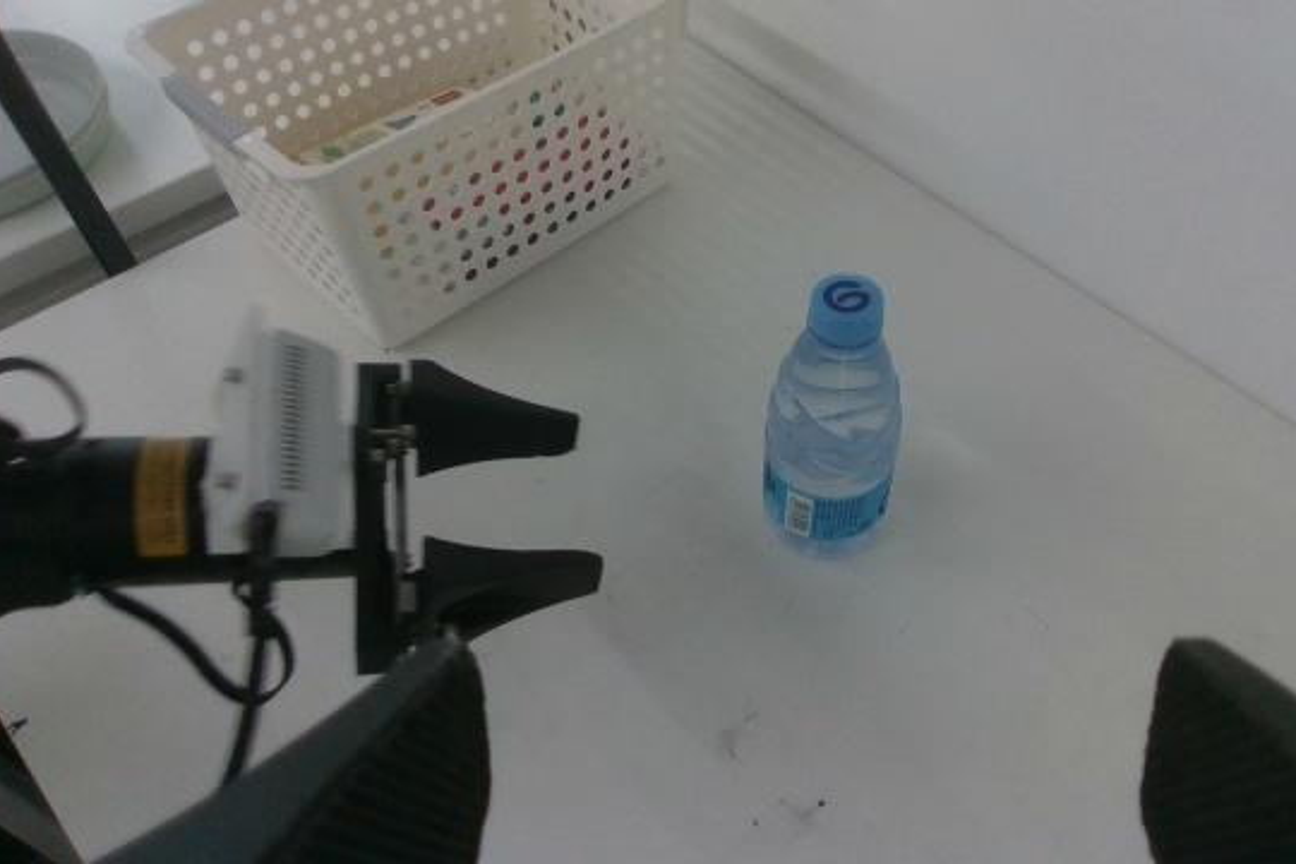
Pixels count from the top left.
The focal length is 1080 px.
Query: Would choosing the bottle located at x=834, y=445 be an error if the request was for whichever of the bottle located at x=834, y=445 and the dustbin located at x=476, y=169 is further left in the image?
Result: yes
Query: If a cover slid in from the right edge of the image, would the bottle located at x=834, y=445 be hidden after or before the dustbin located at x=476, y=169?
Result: before
